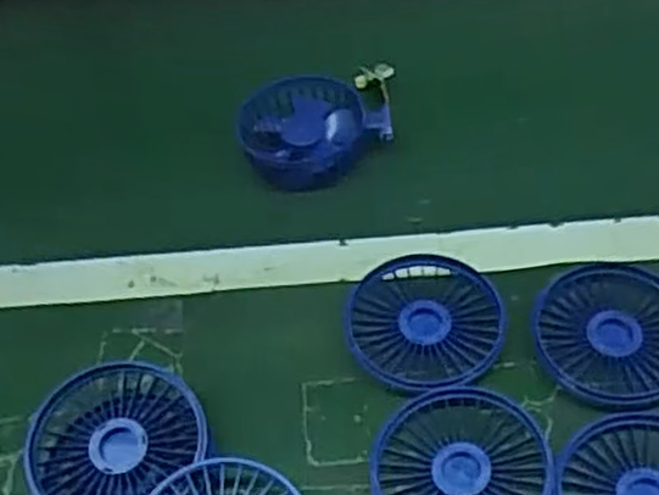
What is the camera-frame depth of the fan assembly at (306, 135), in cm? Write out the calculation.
Edges: (235, 127), (393, 127)
True size across the view ≈ 11.2 cm
Size in the image = 393 - 235 = 158 px
Focal length ≈ 870 px
Distance = focal length * true size / size in the image = 870 * 11.2 / 158 = 61.7 cm
